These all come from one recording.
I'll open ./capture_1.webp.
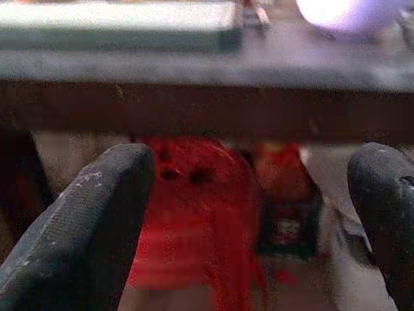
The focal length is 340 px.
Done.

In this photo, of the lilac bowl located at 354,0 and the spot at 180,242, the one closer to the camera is the lilac bowl located at 354,0.
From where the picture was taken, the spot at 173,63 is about 31.8 cm away.
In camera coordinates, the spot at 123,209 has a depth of 7.6 cm.
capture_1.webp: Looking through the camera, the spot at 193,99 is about 31.0 cm away.
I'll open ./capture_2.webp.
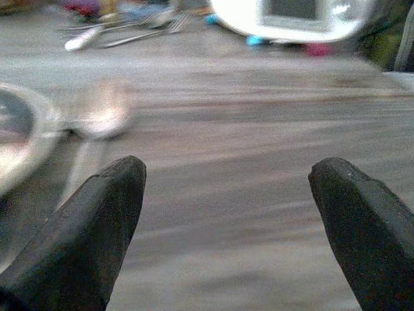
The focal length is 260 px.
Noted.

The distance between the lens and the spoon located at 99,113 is 21.9 cm.
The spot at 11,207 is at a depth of 14.6 cm.
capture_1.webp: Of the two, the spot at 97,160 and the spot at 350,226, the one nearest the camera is the spot at 97,160.
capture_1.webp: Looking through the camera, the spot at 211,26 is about 32.4 cm away.
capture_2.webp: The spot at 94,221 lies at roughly 6.3 cm from the camera.
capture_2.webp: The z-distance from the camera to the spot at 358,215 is 7.2 cm.
